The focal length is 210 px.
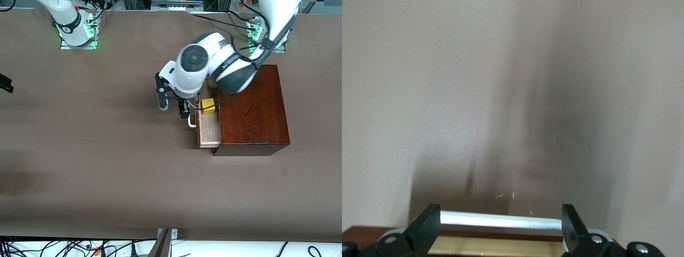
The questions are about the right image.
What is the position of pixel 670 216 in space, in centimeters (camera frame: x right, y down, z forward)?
(30.6, 16.8, 40.3)

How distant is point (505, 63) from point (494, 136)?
0.409 feet

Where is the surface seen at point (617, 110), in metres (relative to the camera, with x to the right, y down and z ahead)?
(0.190, -0.038, 0.379)

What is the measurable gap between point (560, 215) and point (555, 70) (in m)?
0.259

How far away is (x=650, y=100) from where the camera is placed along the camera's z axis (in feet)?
1.267

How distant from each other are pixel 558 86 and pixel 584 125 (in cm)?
8.4

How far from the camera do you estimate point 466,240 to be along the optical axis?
0.213 m

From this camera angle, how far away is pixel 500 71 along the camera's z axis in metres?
0.349

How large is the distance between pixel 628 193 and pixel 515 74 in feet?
1.010

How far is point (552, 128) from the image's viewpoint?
36.6 centimetres

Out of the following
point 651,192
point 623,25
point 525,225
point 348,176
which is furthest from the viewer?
point 651,192

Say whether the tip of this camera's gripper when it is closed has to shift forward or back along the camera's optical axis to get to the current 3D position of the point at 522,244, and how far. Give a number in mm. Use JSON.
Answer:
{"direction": "forward", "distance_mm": 50}

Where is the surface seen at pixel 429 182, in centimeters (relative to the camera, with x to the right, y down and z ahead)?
(-14.2, 8.7, 34.5)

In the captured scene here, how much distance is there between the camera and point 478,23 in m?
0.341

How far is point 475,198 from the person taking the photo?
356 millimetres

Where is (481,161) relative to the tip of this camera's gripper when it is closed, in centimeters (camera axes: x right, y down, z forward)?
(-4.6, -1.0, 19.0)

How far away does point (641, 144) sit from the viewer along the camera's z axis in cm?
38.7

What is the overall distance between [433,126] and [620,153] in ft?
1.112

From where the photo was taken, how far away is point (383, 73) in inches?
12.93

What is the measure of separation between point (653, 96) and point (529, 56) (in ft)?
0.808

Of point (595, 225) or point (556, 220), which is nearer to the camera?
point (556, 220)

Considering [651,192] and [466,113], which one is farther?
[651,192]

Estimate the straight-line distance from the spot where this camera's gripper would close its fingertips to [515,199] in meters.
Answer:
0.209

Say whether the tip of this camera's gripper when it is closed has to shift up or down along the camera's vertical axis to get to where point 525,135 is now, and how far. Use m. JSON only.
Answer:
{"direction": "up", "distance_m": 0.054}

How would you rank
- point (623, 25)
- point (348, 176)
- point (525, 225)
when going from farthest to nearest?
point (623, 25), point (348, 176), point (525, 225)

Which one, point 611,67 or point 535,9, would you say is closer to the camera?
point 535,9

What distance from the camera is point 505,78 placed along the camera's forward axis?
351 mm
